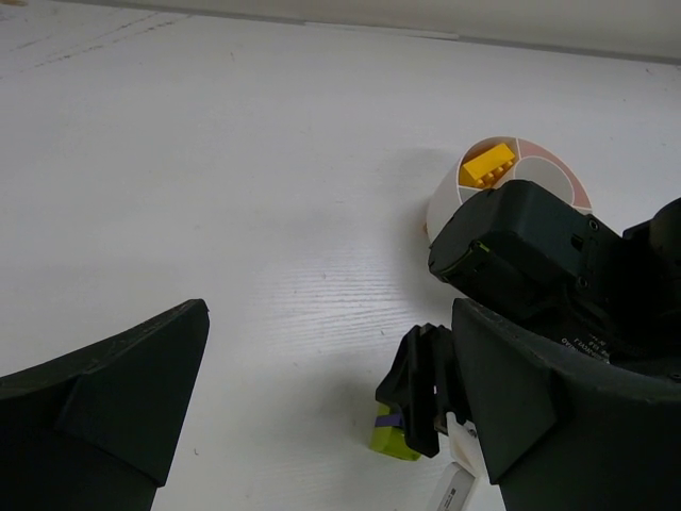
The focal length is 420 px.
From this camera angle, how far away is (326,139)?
0.483 metres

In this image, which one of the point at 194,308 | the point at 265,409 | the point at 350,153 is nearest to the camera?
the point at 194,308

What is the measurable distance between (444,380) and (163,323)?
20.2 centimetres

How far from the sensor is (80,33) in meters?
0.463

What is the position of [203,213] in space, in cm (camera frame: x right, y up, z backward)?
(-13.9, 4.8, -41.2)

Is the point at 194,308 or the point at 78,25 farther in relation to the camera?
the point at 78,25

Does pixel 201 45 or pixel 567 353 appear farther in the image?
pixel 201 45

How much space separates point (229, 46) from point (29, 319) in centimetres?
37.2

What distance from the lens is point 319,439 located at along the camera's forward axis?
0.356 m

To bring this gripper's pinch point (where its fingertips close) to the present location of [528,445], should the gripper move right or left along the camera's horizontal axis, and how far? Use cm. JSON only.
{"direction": "right", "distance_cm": 4.6}

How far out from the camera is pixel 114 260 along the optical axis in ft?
1.228

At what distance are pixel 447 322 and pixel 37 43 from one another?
52.9 centimetres

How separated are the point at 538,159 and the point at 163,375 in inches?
14.77

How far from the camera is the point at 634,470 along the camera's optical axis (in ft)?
0.196

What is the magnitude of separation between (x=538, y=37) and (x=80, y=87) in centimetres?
65.9

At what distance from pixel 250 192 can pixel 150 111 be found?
0.469ft

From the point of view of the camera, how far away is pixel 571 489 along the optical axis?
0.246 ft

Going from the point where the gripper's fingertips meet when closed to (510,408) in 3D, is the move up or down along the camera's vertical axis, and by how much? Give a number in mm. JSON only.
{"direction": "down", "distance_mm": 19}

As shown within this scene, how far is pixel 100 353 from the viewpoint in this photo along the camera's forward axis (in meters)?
0.094

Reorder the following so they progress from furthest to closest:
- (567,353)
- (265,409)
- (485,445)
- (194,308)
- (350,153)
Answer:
(350,153), (265,409), (194,308), (485,445), (567,353)

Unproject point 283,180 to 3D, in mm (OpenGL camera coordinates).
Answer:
(-65, 87, -449)

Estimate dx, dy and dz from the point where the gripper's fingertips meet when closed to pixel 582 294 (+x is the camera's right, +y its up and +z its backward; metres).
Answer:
(0.120, 0.001, -0.047)

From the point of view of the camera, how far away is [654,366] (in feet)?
0.588

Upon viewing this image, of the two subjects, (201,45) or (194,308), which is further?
(201,45)

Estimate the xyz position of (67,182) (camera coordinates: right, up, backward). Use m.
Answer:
(-0.263, 0.075, -0.393)

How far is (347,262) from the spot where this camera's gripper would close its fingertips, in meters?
0.279

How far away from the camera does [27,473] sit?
2.66 inches
